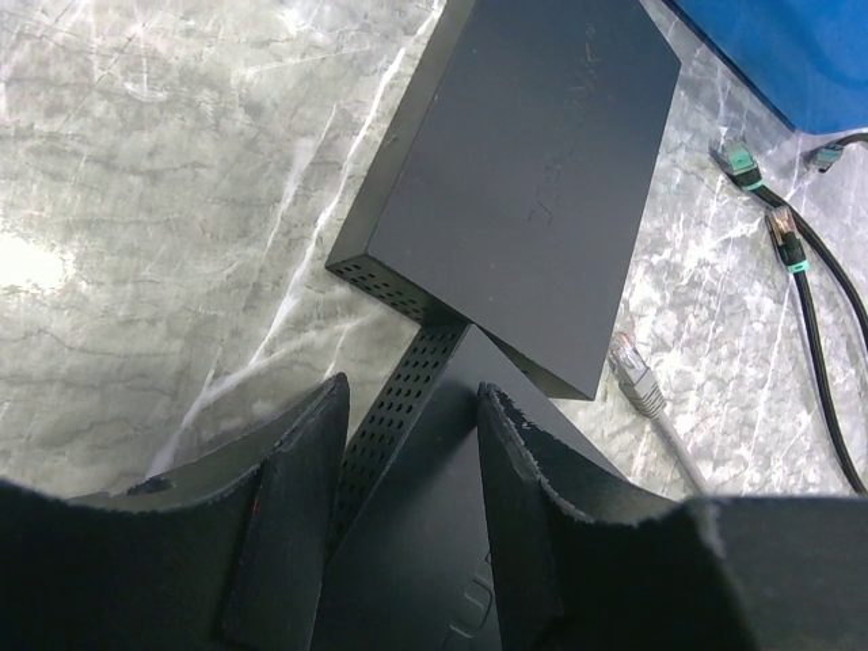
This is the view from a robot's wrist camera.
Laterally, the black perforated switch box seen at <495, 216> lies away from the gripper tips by 2.4 centimetres right.
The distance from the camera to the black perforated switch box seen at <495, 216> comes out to 15.8 centimetres.
